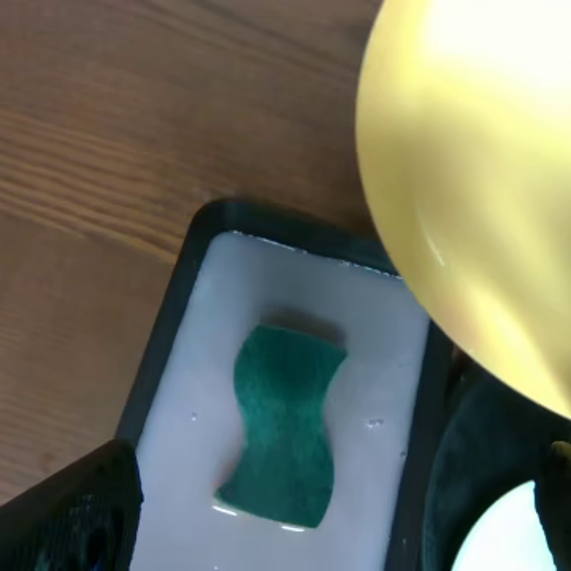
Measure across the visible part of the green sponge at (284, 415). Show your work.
Physical size ≈ 11.2 cm
Edges: (270, 519), (297, 332)
Size in pixels = sqrt((297 - 270)^2 + (519 - 332)^2) = 189 px
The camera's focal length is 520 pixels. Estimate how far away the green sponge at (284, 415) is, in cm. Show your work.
Depth = focal length * physical size / size in pixels = 520 * 11.2 / 189 = 30.8 cm
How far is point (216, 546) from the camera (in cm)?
31.6
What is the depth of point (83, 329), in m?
0.343
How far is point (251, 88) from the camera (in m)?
0.419
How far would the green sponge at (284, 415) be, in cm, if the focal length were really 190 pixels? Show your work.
Depth = focal length * physical size / size in pixels = 190 * 11.2 / 189 = 11.3 cm
